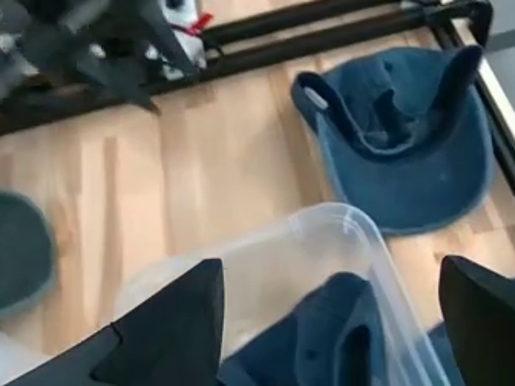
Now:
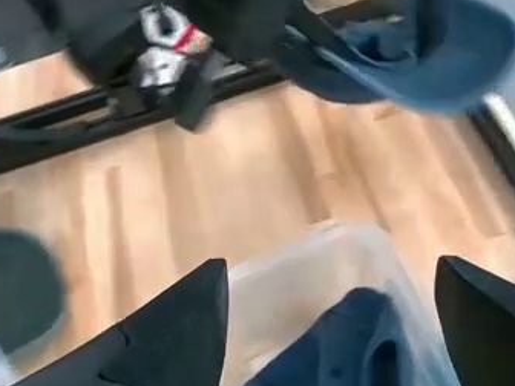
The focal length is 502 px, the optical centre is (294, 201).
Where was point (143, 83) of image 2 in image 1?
[147, 54]
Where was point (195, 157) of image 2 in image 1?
[192, 132]
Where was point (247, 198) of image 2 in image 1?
[241, 177]
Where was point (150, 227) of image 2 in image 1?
[144, 199]
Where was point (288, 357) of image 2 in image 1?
[268, 336]
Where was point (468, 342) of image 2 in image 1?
on the gripper
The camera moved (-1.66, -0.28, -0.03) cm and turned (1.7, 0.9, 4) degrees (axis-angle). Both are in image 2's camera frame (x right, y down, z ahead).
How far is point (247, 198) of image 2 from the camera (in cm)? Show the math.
Same point in image 1: (241, 177)
Lens distortion: small
Without the rotation = (241, 177) rotated by (-1.7, -0.9, -4) degrees = (232, 196)
Parallax in x = 232 - 247 = -15 px
Pixels from centre = 232 - 294 = -62 px
Depth = (focal length · move right - pixels from centre · move ahead) / parallax = (502 · (-1.66) - (-62) · (-0.03)) / (-15) = (-833.32 - 1.86) / (-15) = -835.18 / (-15) = 55.7 cm
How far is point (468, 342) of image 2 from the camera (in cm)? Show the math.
Same point in image 1: it moves with the camera, so can't triangulate
Estimated depth ≈ 9.1 cm
